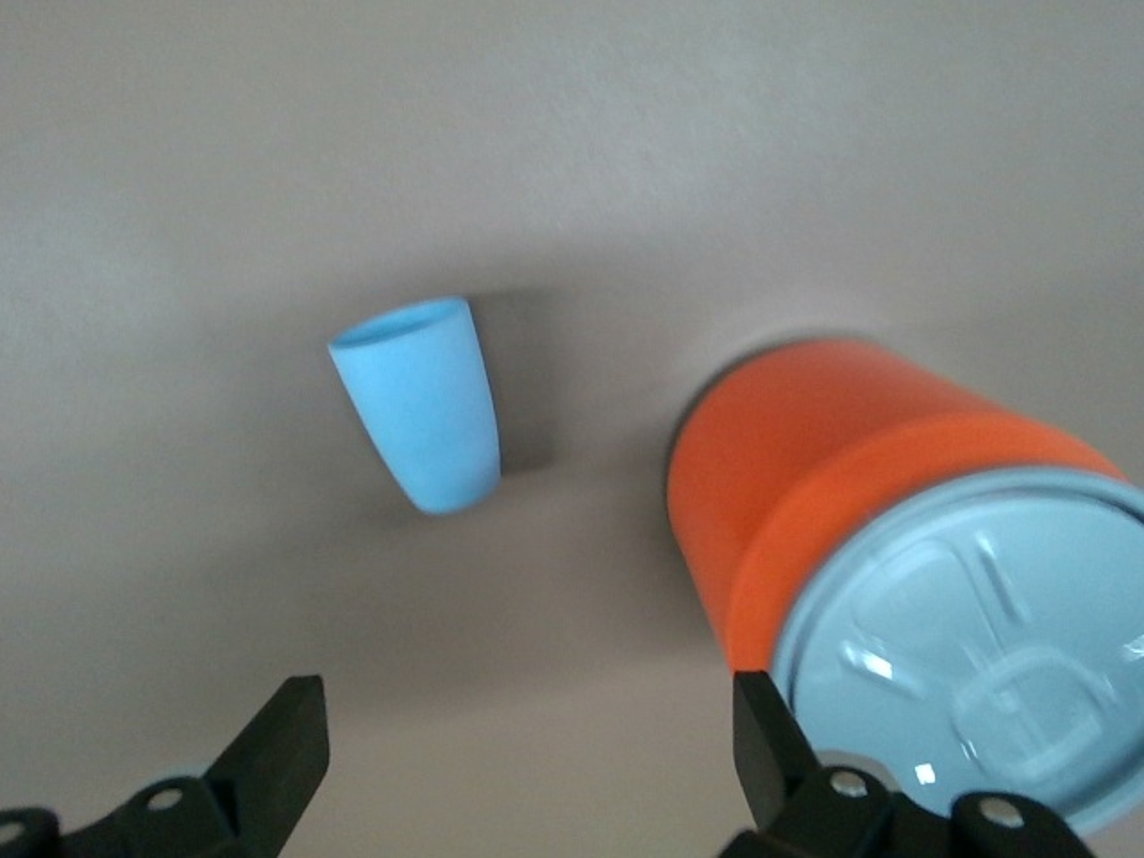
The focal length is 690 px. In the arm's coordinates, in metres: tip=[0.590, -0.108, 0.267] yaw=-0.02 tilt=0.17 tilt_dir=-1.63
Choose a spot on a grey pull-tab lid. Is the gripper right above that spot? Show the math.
Grey pull-tab lid: at (975, 653)
Spot straight below the gripper: (556, 400)
Offset right in the picture ≈ 0.154 m
Offset up in the picture ≈ -0.044 m
Picture right, in the arm's axes = (cos(yaw), sin(yaw)) = (cos(-0.02), sin(-0.02)) = (1.000, -0.020)
Picture up, in the arm's axes = (-sin(yaw), cos(yaw)) = (0.020, 1.000)
Move = offset right · picture right + offset up · picture up = 0.154 · (1.000, -0.020) + (-0.044) · (0.020, 1.000) = (0.153, -0.047) m
Target = tip + move = (0.590, -0.108) + (0.153, -0.047) = (0.743, -0.155) m
Distance to move = √(0.153² + (-0.047)²) = 0.160 m
Lined up (within 0.02 m)? 0.160 ≥ 0.02, so no
